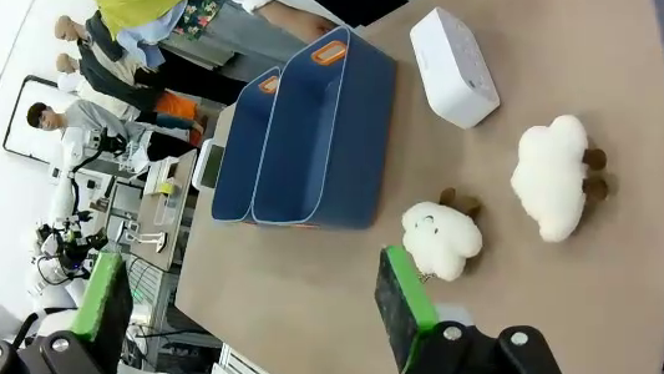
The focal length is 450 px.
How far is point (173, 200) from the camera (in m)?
2.153
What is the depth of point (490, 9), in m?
0.506
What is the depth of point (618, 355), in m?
0.249
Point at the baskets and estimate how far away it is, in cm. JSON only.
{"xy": [330, 151], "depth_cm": 54.6}
